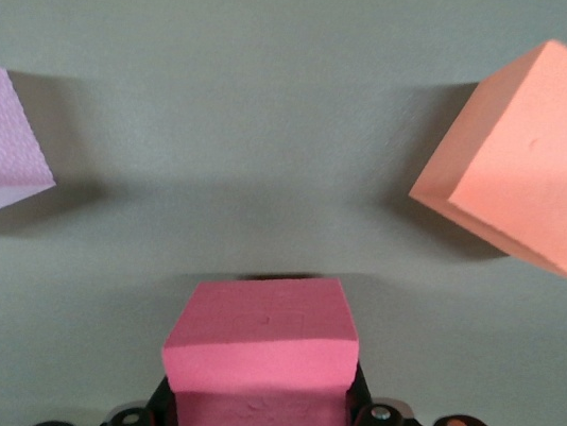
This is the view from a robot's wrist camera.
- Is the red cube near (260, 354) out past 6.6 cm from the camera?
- yes
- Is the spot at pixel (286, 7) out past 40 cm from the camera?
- no
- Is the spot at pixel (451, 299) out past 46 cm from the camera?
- no
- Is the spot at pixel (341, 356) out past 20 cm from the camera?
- no
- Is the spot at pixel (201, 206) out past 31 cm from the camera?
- no
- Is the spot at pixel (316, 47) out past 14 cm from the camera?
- yes
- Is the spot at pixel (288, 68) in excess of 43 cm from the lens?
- no
